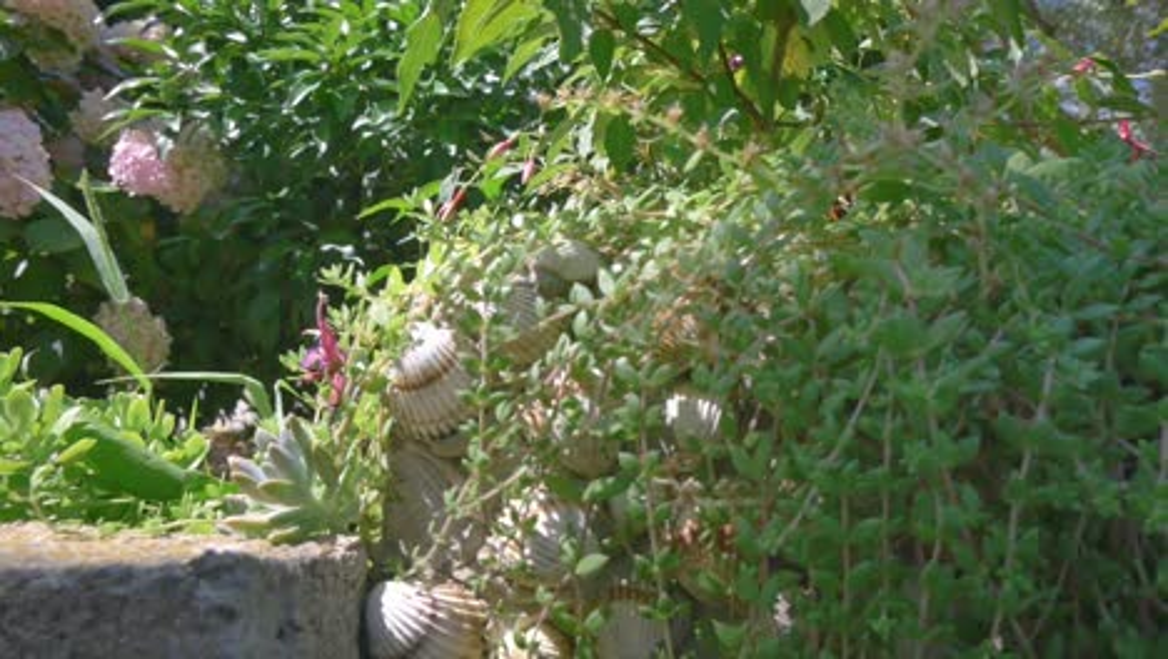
| the white flower cluster @ (168, 170) length | 0.12m. |
| width of the green foliage @ (298, 485) | 0.09m. |
| depth at the white flower cluster @ (168, 170) | 2.73m. |
| physical length of the shell decoration @ (430, 385) | 0.07m. |
| the seashell @ (425, 510) breadth | 0.06m. |
| 3D dist the green leaf @ (91, 243) to the shell decoration @ (430, 385) | 0.28m. |
